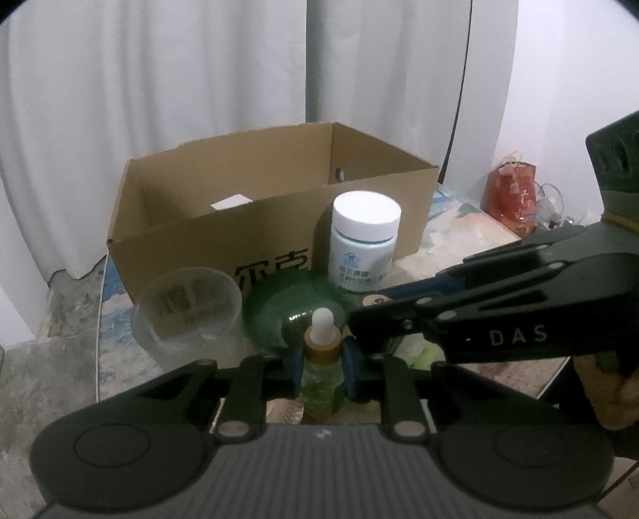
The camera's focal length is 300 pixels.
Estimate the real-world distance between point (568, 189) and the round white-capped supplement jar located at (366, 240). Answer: 1653 millimeters
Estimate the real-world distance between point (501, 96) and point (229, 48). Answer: 1152 millimeters
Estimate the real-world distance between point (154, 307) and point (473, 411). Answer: 215 millimeters
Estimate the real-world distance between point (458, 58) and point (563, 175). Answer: 834 millimeters
